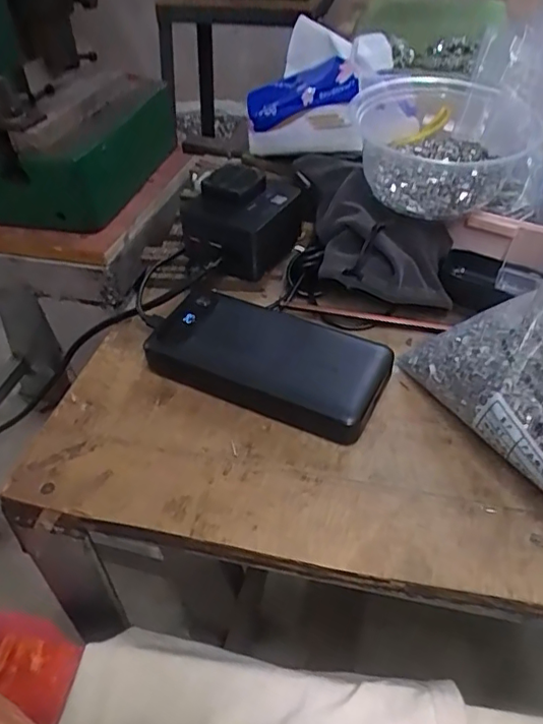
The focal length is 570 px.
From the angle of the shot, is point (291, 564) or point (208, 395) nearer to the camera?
point (291, 564)

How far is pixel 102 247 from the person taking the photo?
1.930ft

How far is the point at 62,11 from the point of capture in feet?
1.851

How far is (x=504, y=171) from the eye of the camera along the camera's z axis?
1.356 ft

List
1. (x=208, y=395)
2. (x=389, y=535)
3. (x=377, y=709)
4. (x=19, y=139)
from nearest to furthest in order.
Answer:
1. (x=377, y=709)
2. (x=389, y=535)
3. (x=208, y=395)
4. (x=19, y=139)

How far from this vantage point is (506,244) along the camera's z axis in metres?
0.434

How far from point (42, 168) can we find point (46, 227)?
0.192 ft

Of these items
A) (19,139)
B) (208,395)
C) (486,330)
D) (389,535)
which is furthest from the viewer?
(19,139)

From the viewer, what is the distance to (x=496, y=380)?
312 mm

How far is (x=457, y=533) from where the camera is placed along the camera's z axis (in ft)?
0.989

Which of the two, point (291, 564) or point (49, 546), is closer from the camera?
point (291, 564)

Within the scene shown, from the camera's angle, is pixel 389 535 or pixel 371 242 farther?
pixel 371 242

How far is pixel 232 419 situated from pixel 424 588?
15.1 cm

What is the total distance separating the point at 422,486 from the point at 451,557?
0.044 metres

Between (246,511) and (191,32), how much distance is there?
200.2 centimetres

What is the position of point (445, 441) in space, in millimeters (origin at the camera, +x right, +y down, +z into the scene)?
(106, 49, 346)

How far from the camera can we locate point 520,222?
1.400 feet

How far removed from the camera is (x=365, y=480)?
32.8cm

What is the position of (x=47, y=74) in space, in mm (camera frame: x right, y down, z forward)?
(-233, -299, 592)

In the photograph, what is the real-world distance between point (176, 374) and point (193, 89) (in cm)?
218.5

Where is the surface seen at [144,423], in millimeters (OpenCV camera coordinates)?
(-81, 40, 366)

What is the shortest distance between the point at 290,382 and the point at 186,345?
0.249 feet

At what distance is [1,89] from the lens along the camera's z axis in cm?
54.9
